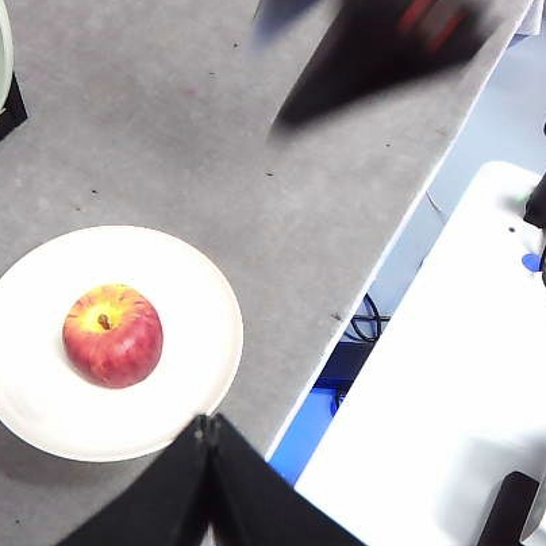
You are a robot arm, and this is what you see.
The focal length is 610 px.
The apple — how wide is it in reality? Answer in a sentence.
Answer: A grasp on the apple requires a jaw opening of about 7.6 cm.
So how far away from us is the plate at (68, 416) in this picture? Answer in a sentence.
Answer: Judging by eye, the plate at (68, 416) is 44.7 cm from the camera.
